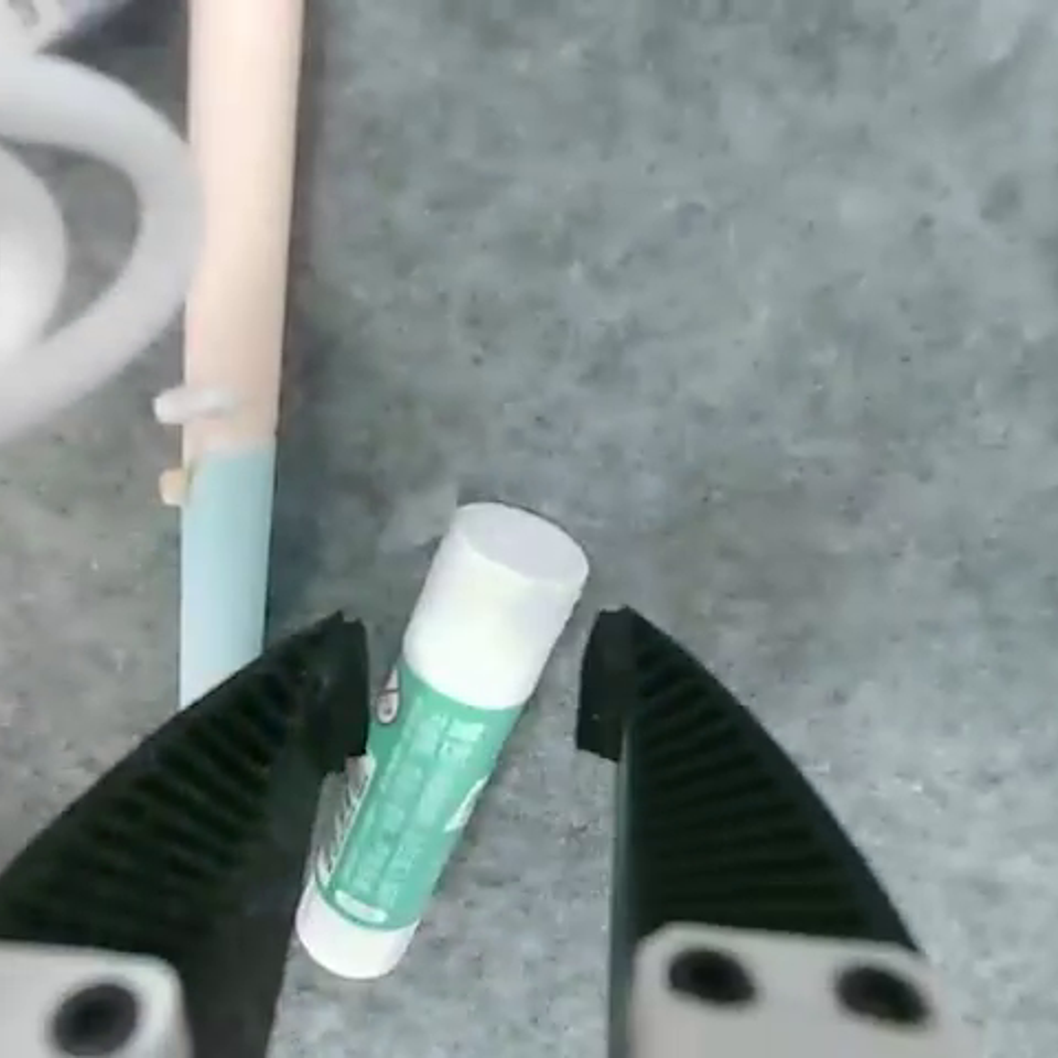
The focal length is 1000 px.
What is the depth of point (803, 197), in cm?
12.1
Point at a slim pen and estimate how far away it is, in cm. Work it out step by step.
Location: (234, 331)
Endpoints: (187, 349), (281, 354)
Size in pixels = √((281 - 187)² + (354 - 349)²) = 94 px
Real size ≈ 1.2 cm
Distance = focal length · real size / size in pixels = 1000 · 1.2 / 94 = 12.8 cm
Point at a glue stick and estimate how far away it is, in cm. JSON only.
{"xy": [439, 750], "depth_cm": 14.2}
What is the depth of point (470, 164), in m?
0.12
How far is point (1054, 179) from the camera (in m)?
0.12
